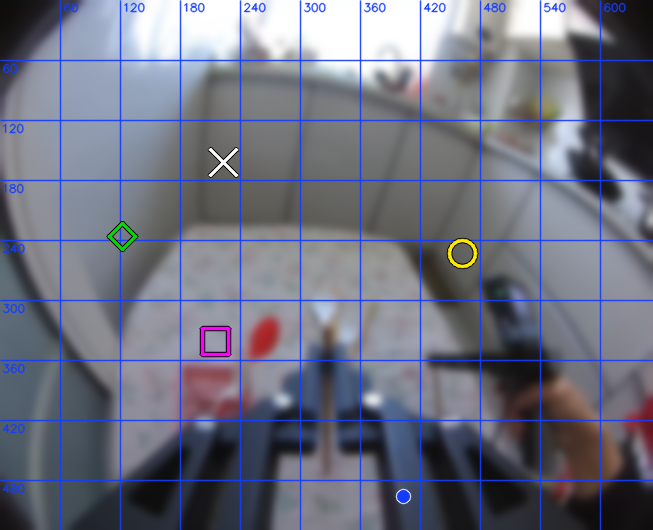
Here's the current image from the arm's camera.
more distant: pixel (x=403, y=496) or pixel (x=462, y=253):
pixel (x=462, y=253)
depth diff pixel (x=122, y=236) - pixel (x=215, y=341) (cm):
6.2
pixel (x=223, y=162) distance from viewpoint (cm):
88.0
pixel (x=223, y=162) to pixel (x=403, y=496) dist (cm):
110.3
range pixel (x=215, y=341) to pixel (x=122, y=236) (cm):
35.7
